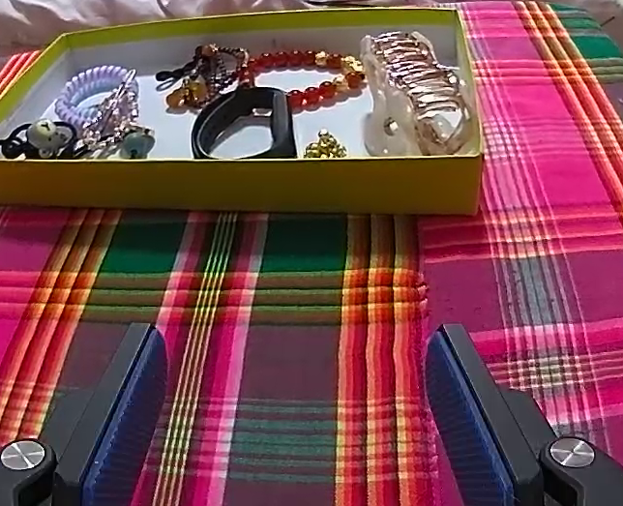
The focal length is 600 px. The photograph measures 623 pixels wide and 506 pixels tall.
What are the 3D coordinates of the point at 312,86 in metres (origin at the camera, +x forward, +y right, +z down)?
(0.329, 0.001, -0.094)

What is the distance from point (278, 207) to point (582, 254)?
139 mm

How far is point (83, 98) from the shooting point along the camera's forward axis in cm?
36.7

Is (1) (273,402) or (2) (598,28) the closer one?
(1) (273,402)

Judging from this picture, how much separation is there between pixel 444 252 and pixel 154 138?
173mm

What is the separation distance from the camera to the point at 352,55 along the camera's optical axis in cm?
36.4

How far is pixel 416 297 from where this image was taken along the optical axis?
9.26 inches

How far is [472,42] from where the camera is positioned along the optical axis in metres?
0.374

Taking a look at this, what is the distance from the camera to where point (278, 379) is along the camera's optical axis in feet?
0.709

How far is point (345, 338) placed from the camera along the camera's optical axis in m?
0.225

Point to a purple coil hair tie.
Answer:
[94, 89]

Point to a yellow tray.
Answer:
(220, 189)

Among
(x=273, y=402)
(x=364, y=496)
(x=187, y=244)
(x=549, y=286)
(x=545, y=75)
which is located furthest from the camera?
(x=545, y=75)

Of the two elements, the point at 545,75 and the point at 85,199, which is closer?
the point at 85,199

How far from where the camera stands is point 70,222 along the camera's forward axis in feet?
0.947

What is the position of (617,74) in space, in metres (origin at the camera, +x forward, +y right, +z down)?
(0.332, 0.197, -0.109)

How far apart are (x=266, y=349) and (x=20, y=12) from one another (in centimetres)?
67.0

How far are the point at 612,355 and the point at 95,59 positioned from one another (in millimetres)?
372

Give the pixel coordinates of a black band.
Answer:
[249, 133]

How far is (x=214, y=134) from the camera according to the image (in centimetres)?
31.3

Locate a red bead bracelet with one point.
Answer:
(311, 79)
